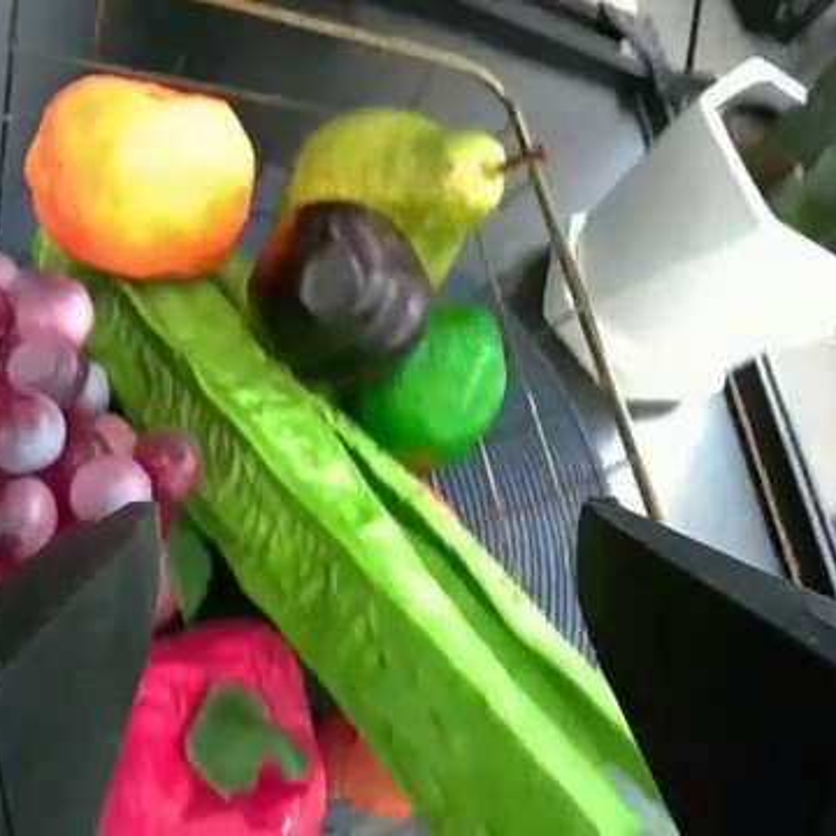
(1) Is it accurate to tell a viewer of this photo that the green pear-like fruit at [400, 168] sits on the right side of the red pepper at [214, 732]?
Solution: yes
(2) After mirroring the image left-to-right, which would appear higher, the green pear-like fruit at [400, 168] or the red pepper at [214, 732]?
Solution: the green pear-like fruit
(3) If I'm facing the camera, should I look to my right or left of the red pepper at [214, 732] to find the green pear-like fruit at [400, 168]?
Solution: left
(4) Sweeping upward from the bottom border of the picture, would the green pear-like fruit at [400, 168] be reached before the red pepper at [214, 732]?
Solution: no
